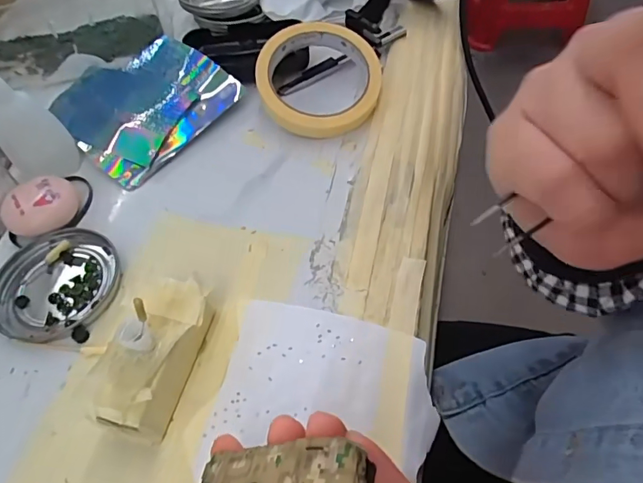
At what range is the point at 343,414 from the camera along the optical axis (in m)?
0.245

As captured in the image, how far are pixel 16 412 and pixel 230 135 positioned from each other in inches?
9.23

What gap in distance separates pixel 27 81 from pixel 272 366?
1.208 ft

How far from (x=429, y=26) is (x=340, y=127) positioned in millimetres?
166

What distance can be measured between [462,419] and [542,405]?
0.101 metres

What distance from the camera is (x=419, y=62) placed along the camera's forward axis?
0.403 metres

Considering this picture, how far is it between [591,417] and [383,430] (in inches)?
4.24

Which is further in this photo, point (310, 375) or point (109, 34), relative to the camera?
point (109, 34)

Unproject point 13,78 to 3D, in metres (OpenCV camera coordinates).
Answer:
(-0.286, -0.151, 0.441)

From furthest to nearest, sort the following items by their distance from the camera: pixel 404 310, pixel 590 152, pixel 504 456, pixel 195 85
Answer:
pixel 195 85, pixel 504 456, pixel 404 310, pixel 590 152

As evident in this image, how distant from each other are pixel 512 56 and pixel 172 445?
1736 mm

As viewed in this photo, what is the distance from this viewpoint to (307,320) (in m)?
0.279

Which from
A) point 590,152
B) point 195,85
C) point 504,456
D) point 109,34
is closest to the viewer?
point 590,152

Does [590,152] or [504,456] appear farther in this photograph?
[504,456]

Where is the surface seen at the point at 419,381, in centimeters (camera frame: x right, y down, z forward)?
(5.4, 7.7, 25.6)

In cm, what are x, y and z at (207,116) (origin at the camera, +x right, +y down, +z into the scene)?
(-9.0, -9.9, 37.4)

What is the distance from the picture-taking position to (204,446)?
0.245 metres

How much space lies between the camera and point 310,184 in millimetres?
340

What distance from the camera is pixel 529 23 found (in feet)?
5.156

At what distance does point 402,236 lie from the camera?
0.306 metres

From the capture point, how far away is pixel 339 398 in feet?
0.823

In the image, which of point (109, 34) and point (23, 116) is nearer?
point (23, 116)

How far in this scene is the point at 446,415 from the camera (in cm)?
40.1
